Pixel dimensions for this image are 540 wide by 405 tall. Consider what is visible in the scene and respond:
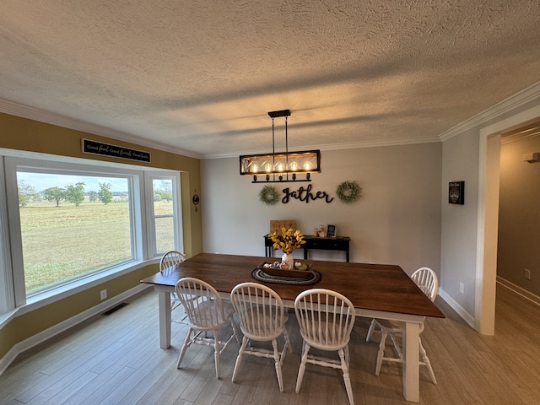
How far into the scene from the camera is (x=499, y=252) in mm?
3844

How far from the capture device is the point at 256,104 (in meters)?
2.10

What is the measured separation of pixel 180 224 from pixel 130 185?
1099 millimetres

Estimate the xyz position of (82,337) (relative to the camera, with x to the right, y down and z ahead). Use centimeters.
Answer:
(-215, 155, 258)

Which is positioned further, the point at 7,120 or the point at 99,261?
the point at 99,261

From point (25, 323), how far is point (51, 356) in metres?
0.49

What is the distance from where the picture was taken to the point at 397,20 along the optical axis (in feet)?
3.59

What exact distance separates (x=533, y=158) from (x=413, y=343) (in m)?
3.37

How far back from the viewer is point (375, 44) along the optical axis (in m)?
1.27

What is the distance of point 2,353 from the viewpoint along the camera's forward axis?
213 cm

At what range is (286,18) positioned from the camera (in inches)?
41.9

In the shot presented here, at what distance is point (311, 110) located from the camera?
227cm

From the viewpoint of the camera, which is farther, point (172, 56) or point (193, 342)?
point (193, 342)

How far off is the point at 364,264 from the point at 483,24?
2318 mm

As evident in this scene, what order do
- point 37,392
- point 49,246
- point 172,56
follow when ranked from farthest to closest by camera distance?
point 49,246 > point 37,392 > point 172,56

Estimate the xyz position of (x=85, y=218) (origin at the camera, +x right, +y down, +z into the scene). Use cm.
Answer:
(-270, 24, 330)

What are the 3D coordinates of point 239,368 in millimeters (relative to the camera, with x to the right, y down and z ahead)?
(-278, 1495, 2033)

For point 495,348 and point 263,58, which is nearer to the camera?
point 263,58

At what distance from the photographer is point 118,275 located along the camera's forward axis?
3439 millimetres

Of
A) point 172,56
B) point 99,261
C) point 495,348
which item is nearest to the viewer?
point 172,56

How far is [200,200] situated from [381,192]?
3.56 m

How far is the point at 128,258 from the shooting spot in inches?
153

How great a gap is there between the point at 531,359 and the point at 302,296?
238 cm
